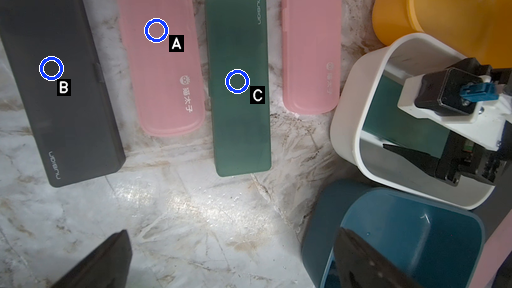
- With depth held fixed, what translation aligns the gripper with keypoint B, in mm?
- left 170 mm, then up 40 mm
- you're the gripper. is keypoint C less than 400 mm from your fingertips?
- yes
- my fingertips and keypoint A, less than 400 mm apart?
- yes
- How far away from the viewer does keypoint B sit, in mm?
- 199 mm
